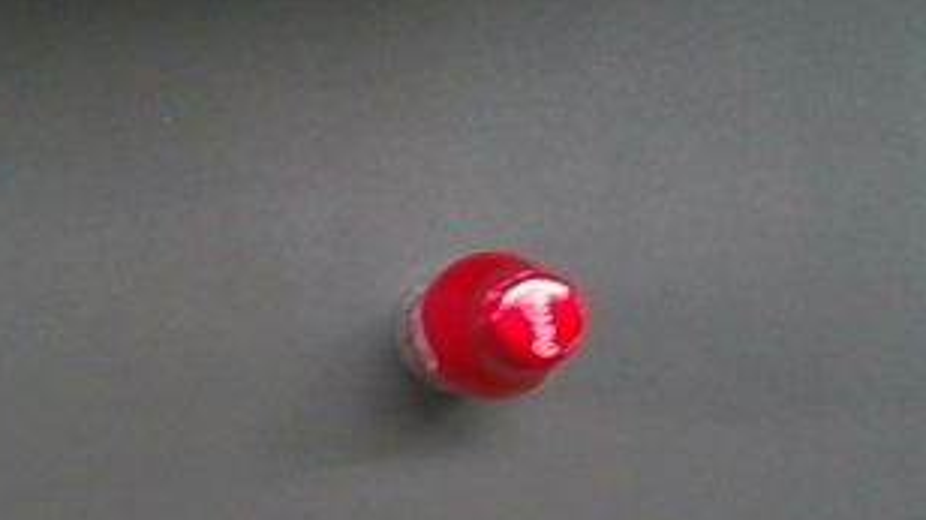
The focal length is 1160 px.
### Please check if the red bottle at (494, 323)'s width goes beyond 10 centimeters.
no

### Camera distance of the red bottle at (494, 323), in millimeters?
360 millimeters

